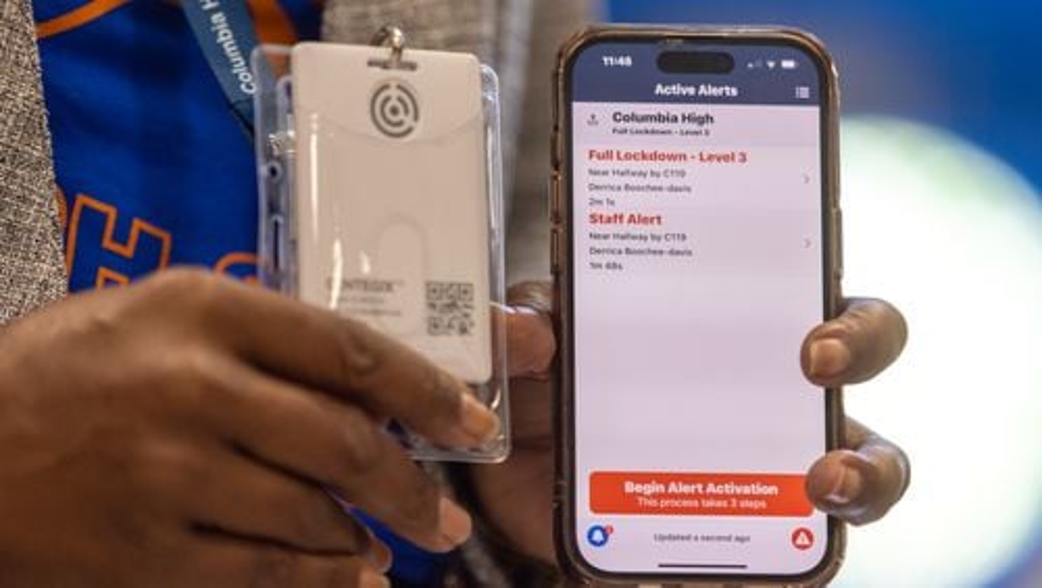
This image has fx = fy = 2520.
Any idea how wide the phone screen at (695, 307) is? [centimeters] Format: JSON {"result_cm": 7.1}
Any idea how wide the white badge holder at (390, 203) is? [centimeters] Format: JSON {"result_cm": 6.2}
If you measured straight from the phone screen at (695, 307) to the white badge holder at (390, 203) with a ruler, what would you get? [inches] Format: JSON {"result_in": 5.0}
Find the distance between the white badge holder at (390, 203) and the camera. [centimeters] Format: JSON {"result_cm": 60.7}
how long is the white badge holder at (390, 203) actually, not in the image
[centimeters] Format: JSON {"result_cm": 10.8}
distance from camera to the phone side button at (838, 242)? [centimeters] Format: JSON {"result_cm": 70.2}
